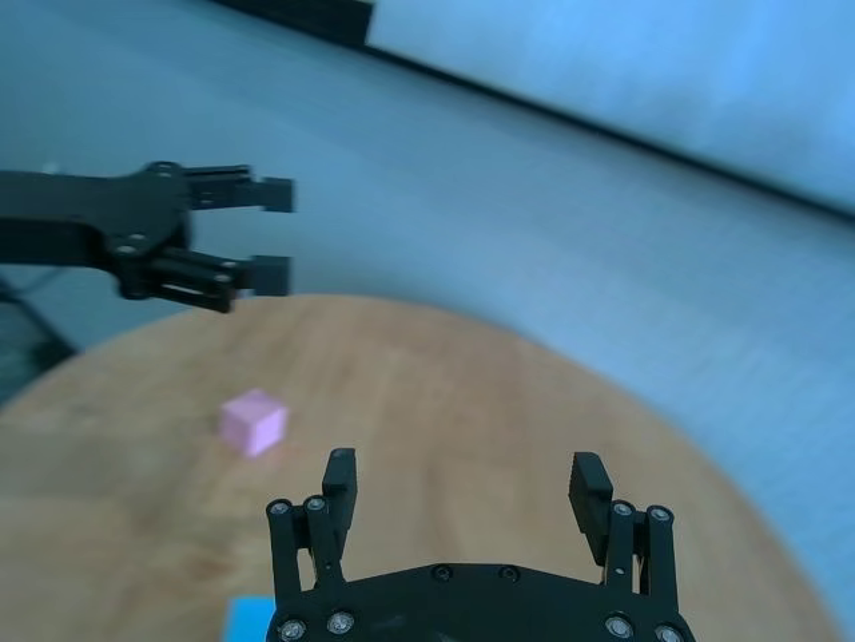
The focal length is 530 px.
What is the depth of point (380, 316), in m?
0.590
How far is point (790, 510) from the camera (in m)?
0.524
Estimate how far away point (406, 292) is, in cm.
72.9
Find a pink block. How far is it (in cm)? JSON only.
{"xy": [254, 417], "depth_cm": 35.7}
